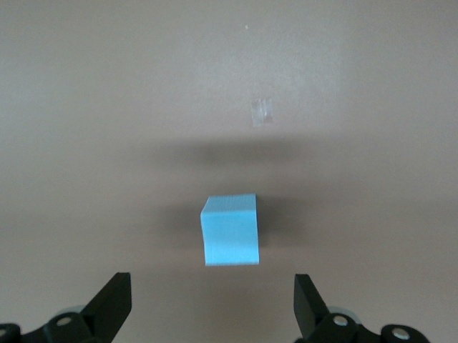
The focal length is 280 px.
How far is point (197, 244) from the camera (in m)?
0.370
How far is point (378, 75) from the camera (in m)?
0.302
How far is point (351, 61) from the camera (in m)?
0.300
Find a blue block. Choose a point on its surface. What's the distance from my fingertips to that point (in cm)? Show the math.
Where the fingertips would meet: at (213, 279), depth ≈ 16.4 cm
Blue block: at (227, 216), depth ≈ 29.2 cm
Forward = object depth − fingertip depth = 29.2 − 16.4 = 12.8 cm
Right of the fingertips ≈ 0.7 cm
Down from the fingertips ≈ -1.8 cm
Distance = √(forward² + right² + down²) = √(12.8² + 0.7² + (-1.8)²) = 12.9 cm
